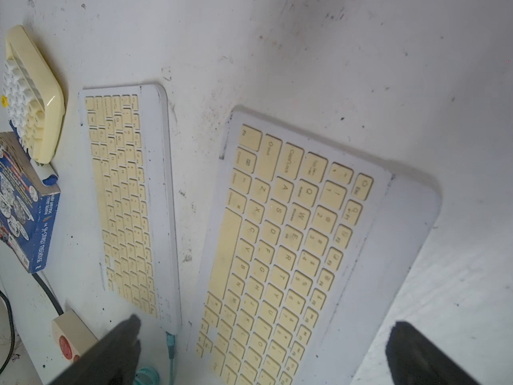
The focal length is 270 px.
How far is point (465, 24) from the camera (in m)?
0.129
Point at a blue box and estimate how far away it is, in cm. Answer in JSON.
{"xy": [26, 201], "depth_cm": 41.5}
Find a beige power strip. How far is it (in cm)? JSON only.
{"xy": [74, 337], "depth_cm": 42.5}
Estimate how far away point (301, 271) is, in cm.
20.0
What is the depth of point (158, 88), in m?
0.244
